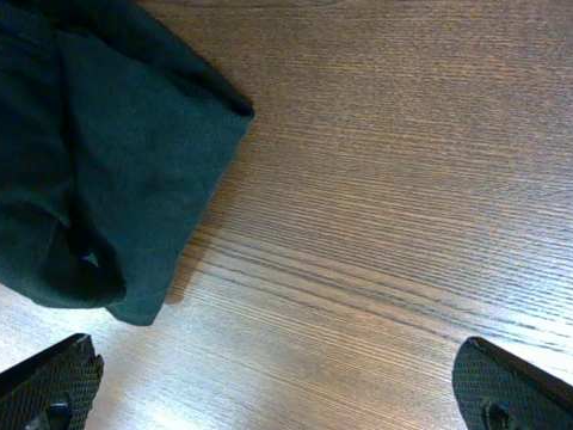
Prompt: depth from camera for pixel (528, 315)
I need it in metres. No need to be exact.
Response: 0.19 m

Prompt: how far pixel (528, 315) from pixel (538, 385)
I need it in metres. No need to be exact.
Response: 0.15 m

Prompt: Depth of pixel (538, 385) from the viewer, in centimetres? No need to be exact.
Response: 7 cm

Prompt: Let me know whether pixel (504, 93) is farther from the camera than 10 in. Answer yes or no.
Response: no

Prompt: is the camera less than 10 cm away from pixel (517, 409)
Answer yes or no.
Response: yes

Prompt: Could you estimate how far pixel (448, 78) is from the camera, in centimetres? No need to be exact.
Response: 18 cm

